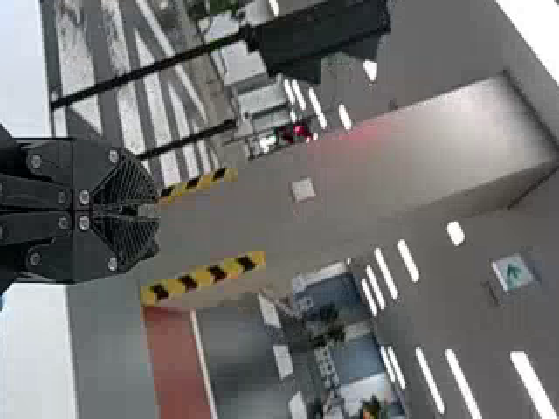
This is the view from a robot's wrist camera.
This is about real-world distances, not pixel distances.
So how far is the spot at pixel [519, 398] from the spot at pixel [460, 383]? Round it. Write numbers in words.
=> one hundred seventy-one centimetres
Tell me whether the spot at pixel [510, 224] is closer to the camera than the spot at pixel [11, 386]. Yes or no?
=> no
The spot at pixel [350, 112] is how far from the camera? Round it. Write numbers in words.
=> six hundred seventy-nine centimetres
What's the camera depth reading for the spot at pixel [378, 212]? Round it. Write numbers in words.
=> two hundred twenty-nine centimetres
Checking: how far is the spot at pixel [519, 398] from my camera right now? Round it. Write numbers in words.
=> four hundred one centimetres
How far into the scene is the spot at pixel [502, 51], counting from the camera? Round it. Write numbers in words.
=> two hundred forty-six centimetres
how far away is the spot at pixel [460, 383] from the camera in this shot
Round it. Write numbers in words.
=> five hundred sixty-one centimetres
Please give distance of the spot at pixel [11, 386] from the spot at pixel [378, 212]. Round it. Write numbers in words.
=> two hundred twelve centimetres
